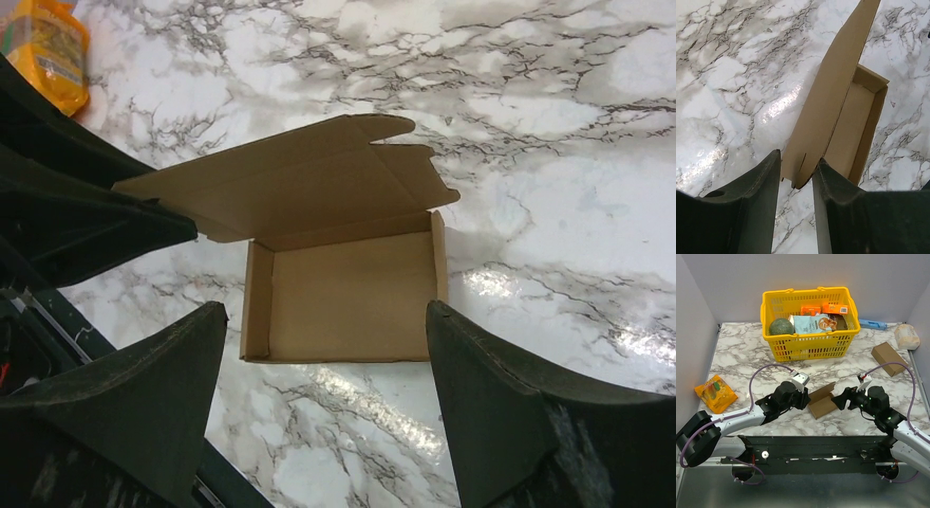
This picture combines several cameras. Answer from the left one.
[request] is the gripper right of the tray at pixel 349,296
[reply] no
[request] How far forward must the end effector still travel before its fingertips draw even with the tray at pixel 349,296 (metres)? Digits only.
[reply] 0.073
